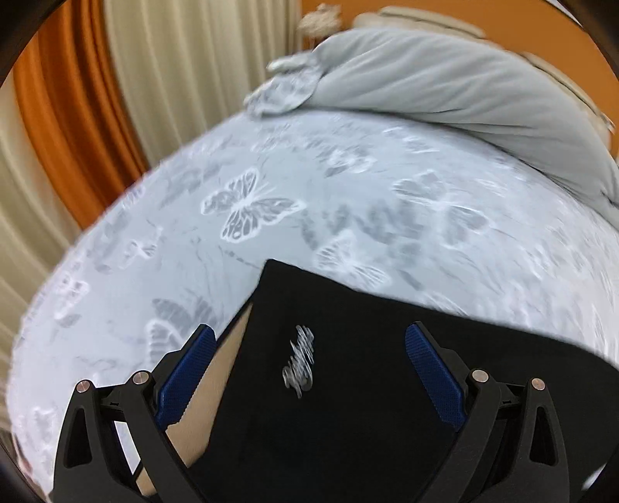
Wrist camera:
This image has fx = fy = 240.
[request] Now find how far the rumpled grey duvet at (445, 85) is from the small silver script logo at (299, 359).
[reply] 56.9 centimetres
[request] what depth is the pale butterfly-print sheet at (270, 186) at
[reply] 30.5 centimetres
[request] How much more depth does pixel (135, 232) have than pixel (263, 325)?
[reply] 8.7 centimetres
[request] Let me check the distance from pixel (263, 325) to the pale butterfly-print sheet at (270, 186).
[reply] 19.5 centimetres
